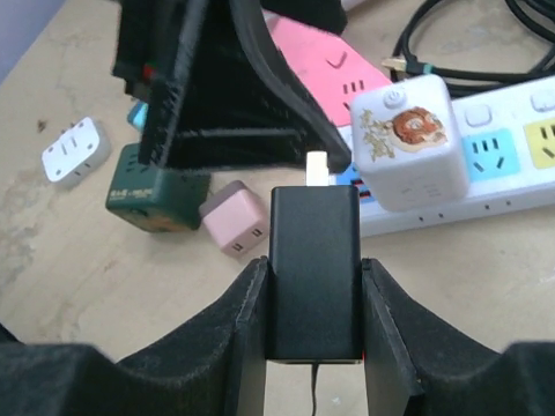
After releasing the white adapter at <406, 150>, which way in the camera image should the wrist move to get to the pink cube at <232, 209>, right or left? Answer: left
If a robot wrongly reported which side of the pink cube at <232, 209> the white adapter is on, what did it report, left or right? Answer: left
